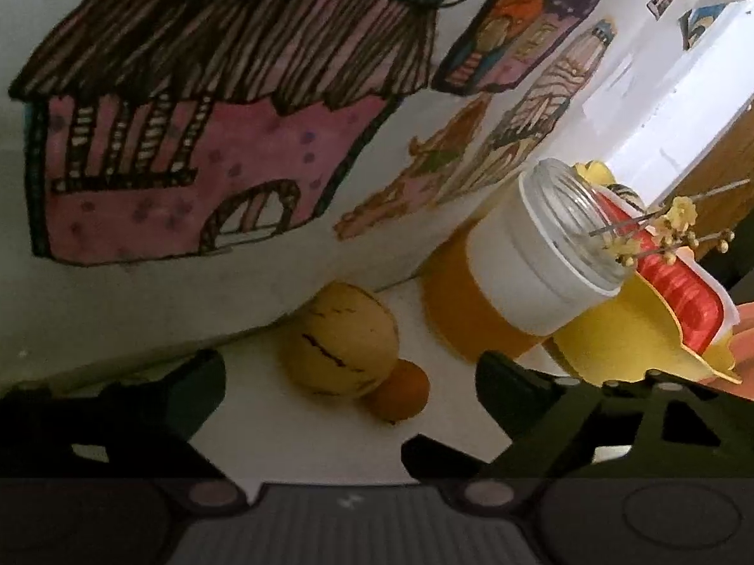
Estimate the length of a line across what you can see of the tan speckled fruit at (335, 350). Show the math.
Physical size: about 4.6 cm
Opposite edges: (300, 386), (381, 304)
Size in pixels = sqrt((381 - 300)^2 + (386 - 304)^2) = 115 px
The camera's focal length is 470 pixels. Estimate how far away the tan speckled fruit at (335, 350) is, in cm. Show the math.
Depth = focal length * physical size / size in pixels = 470 * 4.6 / 115 = 18.8 cm
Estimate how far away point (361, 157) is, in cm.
11.4
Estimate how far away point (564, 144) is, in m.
0.267
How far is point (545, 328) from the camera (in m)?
0.241
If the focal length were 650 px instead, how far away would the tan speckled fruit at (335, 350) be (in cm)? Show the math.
Depth = focal length * physical size / size in pixels = 650 * 4.6 / 115 = 26.0 cm
